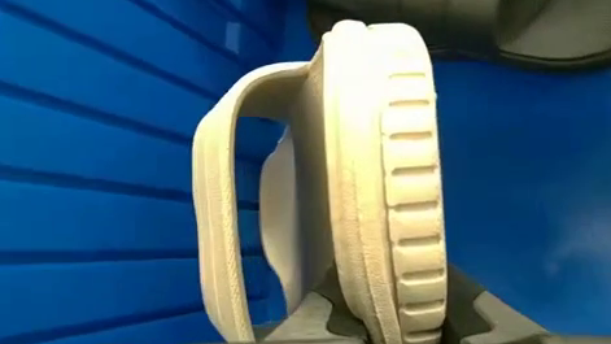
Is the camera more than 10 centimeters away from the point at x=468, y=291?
nope
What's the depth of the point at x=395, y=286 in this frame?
approximately 7 centimeters
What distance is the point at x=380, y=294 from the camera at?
approximately 6 centimeters
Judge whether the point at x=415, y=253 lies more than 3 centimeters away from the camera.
yep
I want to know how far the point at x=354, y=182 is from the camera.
approximately 7 centimeters
